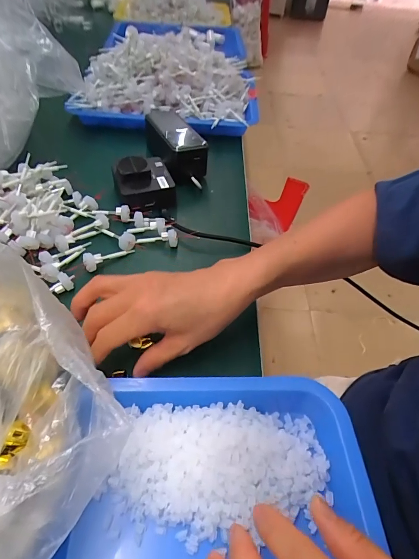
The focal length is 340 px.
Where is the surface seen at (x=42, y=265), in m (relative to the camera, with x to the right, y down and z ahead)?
(-0.182, -0.015, 0.371)

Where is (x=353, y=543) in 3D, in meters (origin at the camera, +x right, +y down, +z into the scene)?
(0.071, 0.129, 0.167)

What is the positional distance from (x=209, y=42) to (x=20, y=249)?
0.916m

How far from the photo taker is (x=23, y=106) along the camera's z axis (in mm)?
444

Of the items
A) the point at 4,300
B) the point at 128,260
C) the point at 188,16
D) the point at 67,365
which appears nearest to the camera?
the point at 67,365

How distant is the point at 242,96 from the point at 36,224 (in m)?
0.455

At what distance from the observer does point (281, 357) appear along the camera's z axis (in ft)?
3.894

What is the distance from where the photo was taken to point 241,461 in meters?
0.247

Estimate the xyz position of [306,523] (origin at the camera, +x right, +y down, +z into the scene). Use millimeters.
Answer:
(68, 172, 239)

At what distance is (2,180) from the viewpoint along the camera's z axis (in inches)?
16.15

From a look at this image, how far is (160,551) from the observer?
22.4 cm

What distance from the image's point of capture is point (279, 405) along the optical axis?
0.937 ft

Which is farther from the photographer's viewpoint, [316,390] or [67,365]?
[316,390]

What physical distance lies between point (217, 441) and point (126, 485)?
0.071m

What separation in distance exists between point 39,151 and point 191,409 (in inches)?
21.15

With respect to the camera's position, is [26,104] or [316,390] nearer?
[316,390]

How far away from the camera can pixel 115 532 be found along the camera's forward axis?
0.230 metres

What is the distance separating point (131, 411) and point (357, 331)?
1.096 m

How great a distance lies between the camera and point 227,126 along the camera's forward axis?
1.900 feet

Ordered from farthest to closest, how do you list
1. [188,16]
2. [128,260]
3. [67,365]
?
[188,16] → [128,260] → [67,365]

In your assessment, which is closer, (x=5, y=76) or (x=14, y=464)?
(x=14, y=464)

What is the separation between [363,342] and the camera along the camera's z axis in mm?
1200

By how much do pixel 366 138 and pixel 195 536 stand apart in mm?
2776
